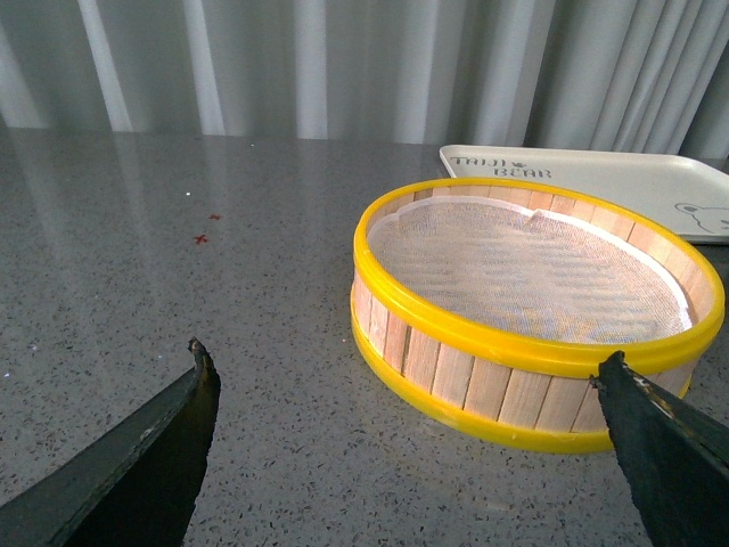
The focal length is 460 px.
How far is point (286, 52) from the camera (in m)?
0.646
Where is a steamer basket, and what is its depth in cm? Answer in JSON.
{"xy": [507, 388], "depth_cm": 21.5}
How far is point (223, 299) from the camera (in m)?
0.333
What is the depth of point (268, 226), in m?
0.441
